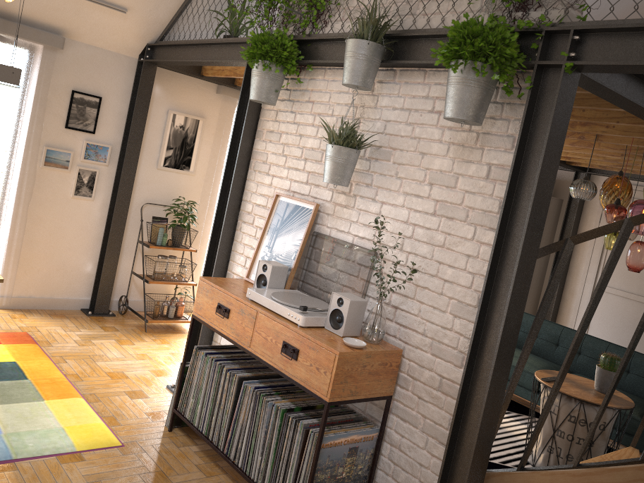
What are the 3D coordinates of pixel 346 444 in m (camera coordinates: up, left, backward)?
(-0.95, -0.11, -2.99)

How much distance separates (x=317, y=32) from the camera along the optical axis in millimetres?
3774

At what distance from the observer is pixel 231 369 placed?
346cm

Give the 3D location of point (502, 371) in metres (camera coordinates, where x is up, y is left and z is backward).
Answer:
(-0.54, -0.76, -2.67)

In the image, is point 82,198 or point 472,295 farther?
point 82,198

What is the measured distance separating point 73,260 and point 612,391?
4.64 meters

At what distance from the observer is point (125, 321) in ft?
18.9

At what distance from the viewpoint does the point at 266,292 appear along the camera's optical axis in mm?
3401

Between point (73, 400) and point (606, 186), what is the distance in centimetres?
396

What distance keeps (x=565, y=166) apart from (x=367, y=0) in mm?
4329

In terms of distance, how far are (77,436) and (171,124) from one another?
130 inches

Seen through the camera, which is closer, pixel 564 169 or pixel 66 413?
pixel 66 413

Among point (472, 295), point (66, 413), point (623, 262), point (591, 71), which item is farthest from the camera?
point (623, 262)

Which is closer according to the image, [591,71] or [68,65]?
[591,71]

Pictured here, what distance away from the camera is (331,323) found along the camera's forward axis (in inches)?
123

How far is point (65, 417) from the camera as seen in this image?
3.66 metres

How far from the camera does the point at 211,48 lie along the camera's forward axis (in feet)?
15.4

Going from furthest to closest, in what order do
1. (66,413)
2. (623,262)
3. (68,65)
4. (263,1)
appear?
(623,262), (68,65), (263,1), (66,413)

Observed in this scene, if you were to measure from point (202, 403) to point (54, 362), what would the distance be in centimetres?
150

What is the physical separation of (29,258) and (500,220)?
4.30 metres

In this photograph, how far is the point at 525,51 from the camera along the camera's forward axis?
2680mm

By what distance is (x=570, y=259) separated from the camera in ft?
24.4

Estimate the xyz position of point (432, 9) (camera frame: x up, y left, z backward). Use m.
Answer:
(1.19, -0.57, -3.15)
